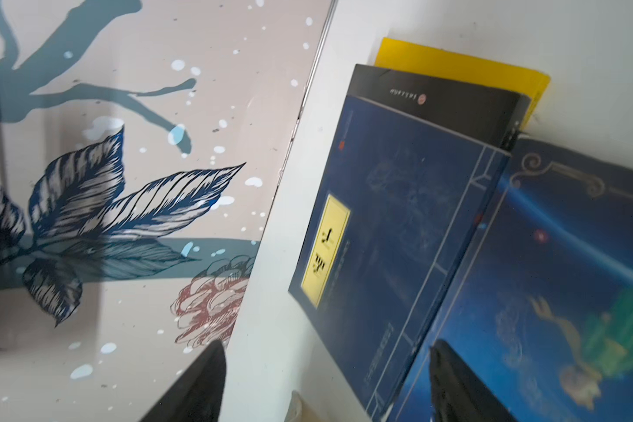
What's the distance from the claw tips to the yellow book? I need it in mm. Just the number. 224
